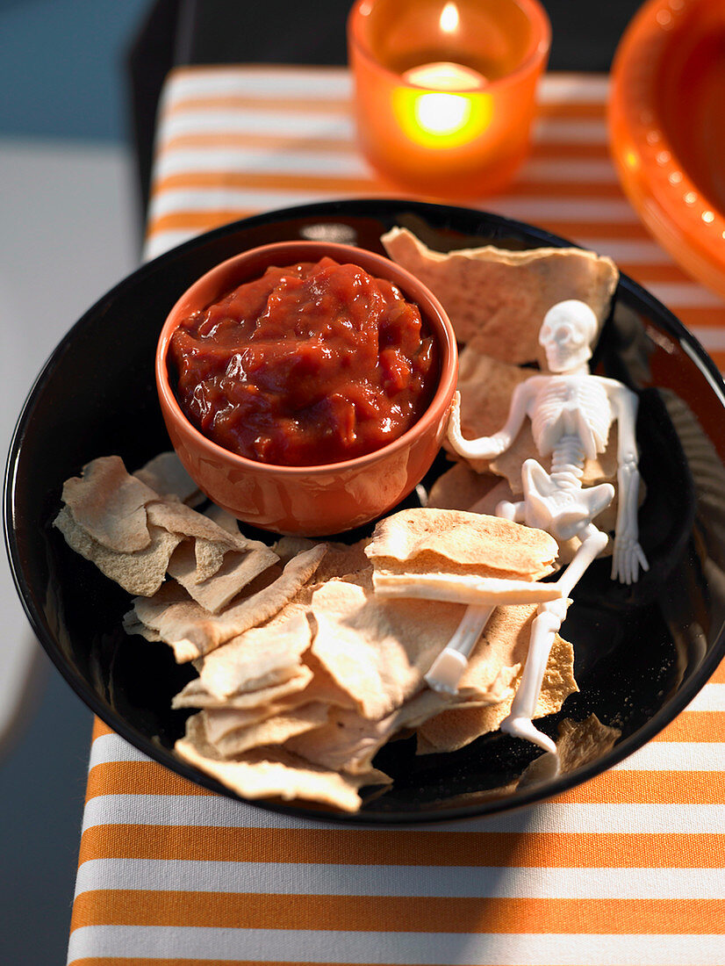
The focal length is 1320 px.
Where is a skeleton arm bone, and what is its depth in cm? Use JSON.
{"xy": [626, 488], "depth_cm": 47.9}
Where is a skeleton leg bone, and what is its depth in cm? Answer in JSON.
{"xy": [545, 641], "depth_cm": 43.4}
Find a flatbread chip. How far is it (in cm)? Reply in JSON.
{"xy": [505, 290], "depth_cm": 51.3}
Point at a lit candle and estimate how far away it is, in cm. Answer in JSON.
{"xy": [441, 104], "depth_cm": 56.0}
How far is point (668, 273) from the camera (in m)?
0.587
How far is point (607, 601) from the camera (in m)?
0.472
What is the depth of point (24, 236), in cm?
76.0
